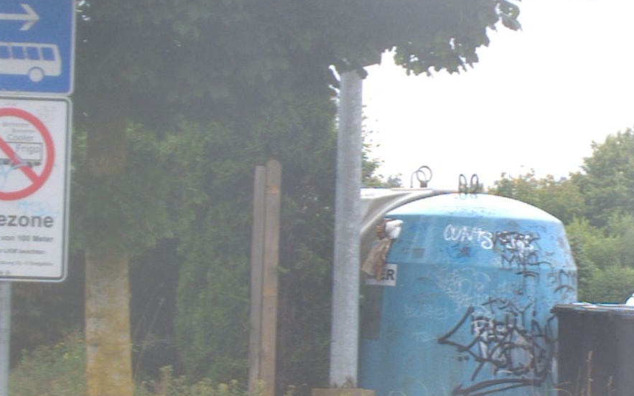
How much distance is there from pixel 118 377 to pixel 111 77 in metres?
1.74

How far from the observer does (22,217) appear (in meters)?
11.9

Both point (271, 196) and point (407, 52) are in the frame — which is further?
point (271, 196)

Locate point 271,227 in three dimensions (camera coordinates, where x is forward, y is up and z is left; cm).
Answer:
(1662, -20, 31)

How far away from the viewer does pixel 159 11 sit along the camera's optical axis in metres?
11.9

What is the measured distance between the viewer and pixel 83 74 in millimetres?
11968

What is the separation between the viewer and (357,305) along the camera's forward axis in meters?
16.4

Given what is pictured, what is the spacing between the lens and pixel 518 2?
42.1ft

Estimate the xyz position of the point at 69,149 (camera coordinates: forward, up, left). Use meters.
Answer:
(11.92, 0.23, 1.20)

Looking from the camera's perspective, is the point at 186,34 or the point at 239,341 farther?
the point at 239,341

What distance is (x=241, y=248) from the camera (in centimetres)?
1669

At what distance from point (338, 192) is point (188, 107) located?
3.65 metres

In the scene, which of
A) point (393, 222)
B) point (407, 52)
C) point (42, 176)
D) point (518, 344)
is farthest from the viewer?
point (393, 222)

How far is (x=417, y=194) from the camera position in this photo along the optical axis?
1811cm

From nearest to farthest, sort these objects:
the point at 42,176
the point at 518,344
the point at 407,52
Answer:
the point at 42,176, the point at 407,52, the point at 518,344

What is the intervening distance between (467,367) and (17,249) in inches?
206

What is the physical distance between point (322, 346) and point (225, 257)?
2.98ft

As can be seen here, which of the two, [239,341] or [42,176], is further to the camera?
[239,341]

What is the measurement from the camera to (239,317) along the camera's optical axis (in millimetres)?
16500

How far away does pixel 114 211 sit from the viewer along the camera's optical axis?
12386 mm

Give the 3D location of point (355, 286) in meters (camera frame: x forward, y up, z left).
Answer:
(16.70, -0.60, -0.26)

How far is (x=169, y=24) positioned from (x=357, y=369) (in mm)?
4961

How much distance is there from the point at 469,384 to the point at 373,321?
761 mm
